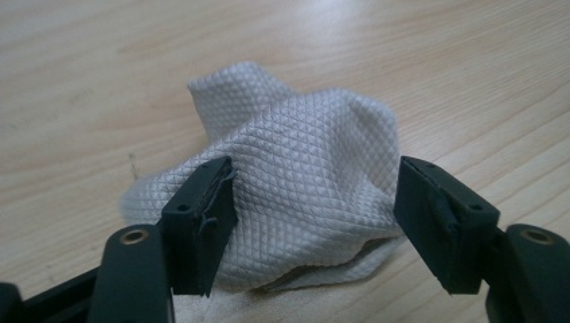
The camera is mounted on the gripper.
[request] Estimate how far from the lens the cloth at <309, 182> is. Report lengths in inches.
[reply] 3.4 in, roughly.
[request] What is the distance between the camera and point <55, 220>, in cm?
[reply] Estimated at 13.5 cm.
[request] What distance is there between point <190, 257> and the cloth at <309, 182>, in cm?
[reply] I get 3.9 cm.
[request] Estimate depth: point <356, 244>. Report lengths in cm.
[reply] About 9.1 cm from the camera.
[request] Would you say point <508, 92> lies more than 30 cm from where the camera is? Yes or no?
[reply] No
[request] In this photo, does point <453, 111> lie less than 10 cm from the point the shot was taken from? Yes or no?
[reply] No
